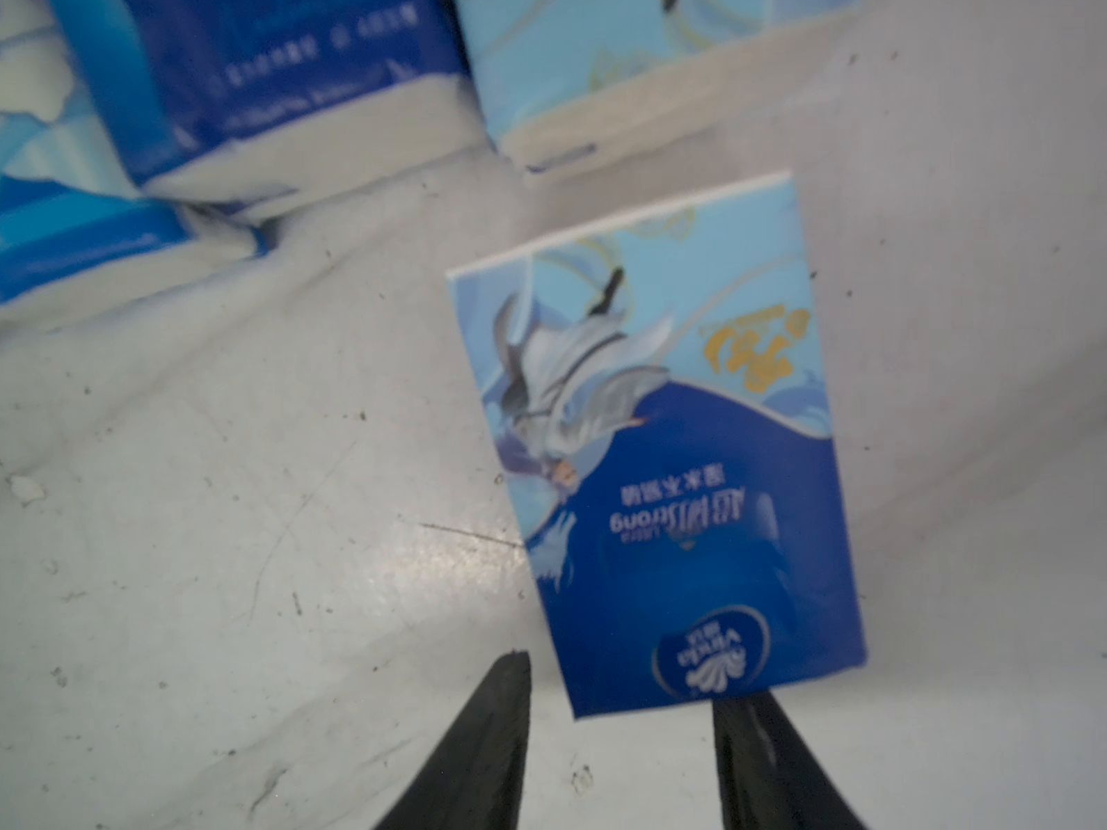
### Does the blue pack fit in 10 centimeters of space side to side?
Yes.

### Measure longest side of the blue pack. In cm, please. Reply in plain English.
At its longest, the blue pack measures roughly 7.0 centimeters.

